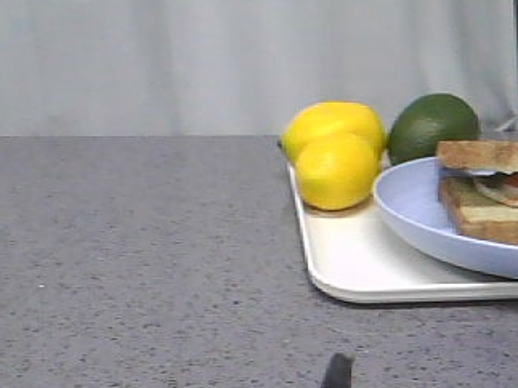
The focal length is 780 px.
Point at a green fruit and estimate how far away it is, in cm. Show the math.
Position in the image: (433, 117)
Opposite edges: (389, 140), (471, 109)
Size in pixels = sqrt((471 - 389)**2 + (140 - 109)**2) = 88 px
Physical size ~ 7.2 cm
Distance = focal length * physical size / size in pixels = 780 * 7.2 / 88 = 63.8 cm
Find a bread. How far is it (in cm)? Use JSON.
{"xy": [480, 217], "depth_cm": 51.2}
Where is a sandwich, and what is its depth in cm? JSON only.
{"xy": [515, 193], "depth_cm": 52.9}
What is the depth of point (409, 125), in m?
0.642
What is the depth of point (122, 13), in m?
0.713
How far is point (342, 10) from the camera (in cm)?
73.6
